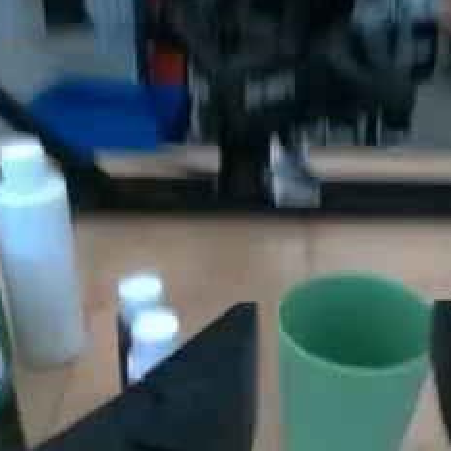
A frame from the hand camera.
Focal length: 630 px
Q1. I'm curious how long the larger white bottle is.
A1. 16.6cm

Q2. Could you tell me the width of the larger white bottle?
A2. 4.8cm

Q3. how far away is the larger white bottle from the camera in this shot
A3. 40.3cm

